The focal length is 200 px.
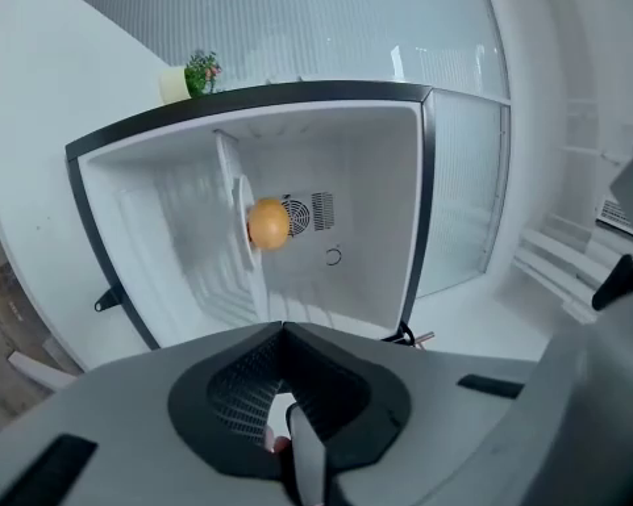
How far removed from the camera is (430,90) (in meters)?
0.17

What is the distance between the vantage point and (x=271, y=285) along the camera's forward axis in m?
0.48

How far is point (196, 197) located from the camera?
34.3 cm

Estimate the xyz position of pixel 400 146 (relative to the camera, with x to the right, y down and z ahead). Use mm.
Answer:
(111, -131, 223)

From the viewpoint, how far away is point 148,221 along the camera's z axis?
249 millimetres

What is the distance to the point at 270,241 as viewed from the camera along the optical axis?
27.0cm

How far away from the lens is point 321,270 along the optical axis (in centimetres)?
49.6

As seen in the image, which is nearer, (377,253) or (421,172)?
(421,172)

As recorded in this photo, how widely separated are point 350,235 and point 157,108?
42.6 cm

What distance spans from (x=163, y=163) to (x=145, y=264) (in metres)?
0.18

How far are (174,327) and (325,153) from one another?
0.44 meters

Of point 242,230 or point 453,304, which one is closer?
point 242,230

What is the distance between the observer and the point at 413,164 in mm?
216

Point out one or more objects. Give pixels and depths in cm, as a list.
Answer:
- orange (267,222): 26.1 cm
- small plant (196,72): 33.6 cm

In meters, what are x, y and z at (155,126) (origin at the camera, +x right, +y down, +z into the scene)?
(-0.152, -0.117, 0.128)

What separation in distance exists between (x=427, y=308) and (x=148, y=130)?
4.500 feet

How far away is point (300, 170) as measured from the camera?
1.225 ft

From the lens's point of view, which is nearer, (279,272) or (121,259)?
(121,259)
